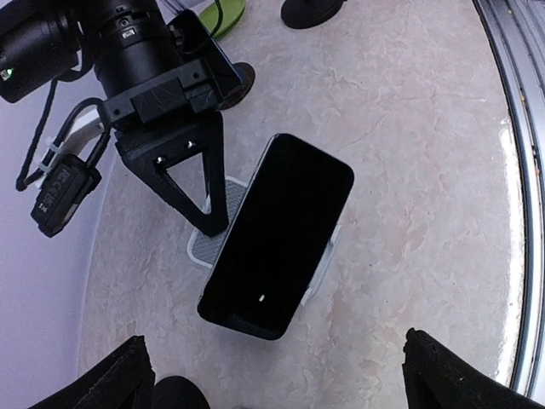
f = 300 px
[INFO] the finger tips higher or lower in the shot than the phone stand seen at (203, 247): lower
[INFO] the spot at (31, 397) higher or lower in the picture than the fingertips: lower
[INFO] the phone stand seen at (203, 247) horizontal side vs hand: left
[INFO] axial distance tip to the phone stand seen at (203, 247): 11.0 centimetres
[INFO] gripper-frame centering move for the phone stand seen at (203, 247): left by 5.0 centimetres and down by 3.0 centimetres
